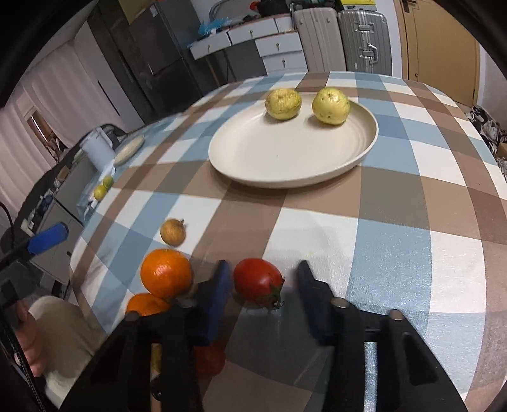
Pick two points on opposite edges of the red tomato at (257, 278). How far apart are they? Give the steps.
Real span ≈ 3.0 cm
Opposite edges: (254, 305), (261, 258)
Span in pixels = sqrt((261 - 254)^2 + (305 - 258)^2) = 48 px
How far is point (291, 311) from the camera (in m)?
0.12
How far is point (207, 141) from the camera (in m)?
0.28
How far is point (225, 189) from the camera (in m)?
0.20
